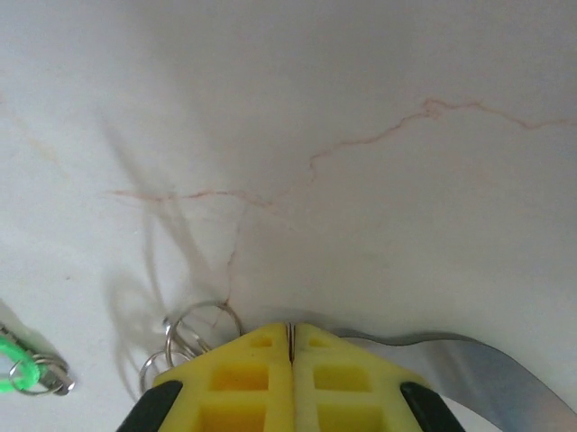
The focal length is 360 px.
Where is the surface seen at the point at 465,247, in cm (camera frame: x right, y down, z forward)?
(4.5, 0.8, 8.8)

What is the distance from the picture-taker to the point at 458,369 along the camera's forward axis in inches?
3.96

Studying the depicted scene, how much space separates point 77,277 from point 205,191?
0.054 meters

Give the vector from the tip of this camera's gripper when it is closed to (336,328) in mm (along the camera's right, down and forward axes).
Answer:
(13, -1, 10)

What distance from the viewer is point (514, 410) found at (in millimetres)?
104

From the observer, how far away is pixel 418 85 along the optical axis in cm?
7.5

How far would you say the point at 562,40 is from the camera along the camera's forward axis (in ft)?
0.224

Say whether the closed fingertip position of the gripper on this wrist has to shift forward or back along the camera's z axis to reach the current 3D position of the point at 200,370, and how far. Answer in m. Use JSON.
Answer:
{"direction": "back", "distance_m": 0.026}

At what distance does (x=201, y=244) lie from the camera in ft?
0.322

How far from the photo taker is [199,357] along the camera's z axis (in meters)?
0.073

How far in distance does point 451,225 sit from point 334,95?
4.2 centimetres

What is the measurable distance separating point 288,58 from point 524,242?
0.232ft

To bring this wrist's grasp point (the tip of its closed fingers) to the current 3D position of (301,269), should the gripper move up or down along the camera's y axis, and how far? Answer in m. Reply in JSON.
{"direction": "up", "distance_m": 0.019}

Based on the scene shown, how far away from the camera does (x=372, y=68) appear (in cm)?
7.5

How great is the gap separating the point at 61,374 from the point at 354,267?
4.47 inches

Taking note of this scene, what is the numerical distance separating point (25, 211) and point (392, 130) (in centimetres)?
10.4

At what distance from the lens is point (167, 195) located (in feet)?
0.307

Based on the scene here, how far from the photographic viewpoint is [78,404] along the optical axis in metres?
0.135

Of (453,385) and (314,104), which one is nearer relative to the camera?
(314,104)

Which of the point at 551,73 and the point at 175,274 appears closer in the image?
the point at 551,73

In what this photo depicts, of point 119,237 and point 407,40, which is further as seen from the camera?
point 119,237

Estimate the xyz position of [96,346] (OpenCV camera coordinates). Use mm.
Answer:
(-65, 45, 121)

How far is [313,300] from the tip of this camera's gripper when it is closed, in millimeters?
13

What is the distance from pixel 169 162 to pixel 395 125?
0.182ft

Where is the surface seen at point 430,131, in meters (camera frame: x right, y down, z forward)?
(0.032, -0.019, 0.078)
